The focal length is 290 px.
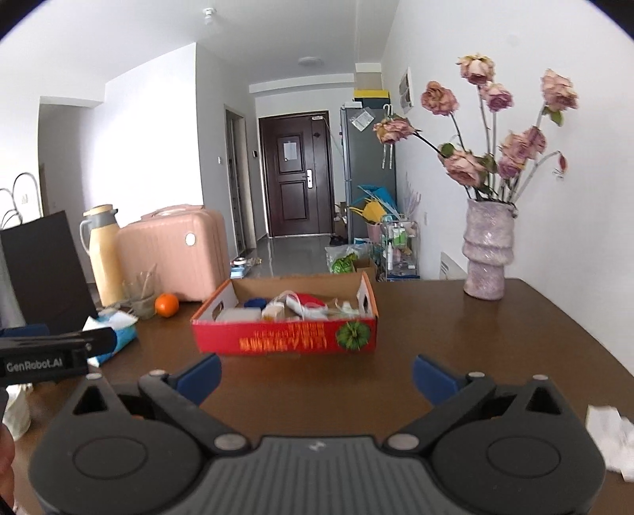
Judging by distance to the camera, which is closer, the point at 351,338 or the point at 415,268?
the point at 351,338

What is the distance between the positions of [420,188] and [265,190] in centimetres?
346.6

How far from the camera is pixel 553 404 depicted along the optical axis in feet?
0.20

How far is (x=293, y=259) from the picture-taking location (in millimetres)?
3912

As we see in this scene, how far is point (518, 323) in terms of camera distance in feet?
1.77

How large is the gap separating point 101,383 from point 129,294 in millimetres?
729

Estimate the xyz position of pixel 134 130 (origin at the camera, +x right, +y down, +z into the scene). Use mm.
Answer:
(-2097, -1786, 2526)

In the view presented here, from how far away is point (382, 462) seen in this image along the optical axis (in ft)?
0.16

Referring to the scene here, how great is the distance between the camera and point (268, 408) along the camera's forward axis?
0.40 metres

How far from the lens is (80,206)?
2.90 meters

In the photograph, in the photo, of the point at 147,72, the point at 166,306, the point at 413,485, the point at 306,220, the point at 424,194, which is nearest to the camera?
the point at 413,485

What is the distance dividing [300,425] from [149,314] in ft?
1.81

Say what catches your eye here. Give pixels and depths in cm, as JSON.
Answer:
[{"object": "dark wooden bench", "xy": [495, 337], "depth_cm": 50.9}]

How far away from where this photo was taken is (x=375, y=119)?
9.243ft

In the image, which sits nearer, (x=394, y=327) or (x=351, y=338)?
(x=351, y=338)

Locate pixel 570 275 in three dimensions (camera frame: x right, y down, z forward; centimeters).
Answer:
(62.9, -2.9, 53.6)

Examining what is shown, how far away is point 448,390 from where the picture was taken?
95 mm

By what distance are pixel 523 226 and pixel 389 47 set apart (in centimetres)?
281.8
